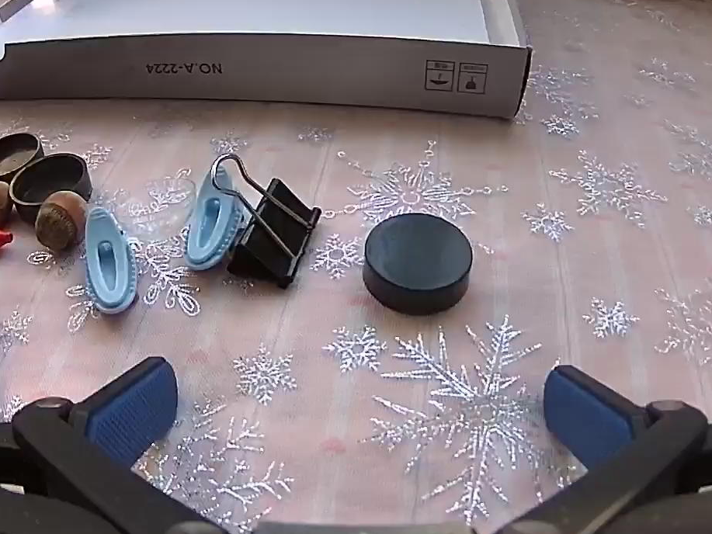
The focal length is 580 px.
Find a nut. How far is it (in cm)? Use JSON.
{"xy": [62, 215], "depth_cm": 18.2}
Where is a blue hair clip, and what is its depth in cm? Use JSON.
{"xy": [109, 260], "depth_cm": 17.6}
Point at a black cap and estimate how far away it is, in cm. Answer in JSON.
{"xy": [416, 257], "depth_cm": 17.5}
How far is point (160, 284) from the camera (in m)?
0.18
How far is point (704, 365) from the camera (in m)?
0.16
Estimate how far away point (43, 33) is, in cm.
32.0
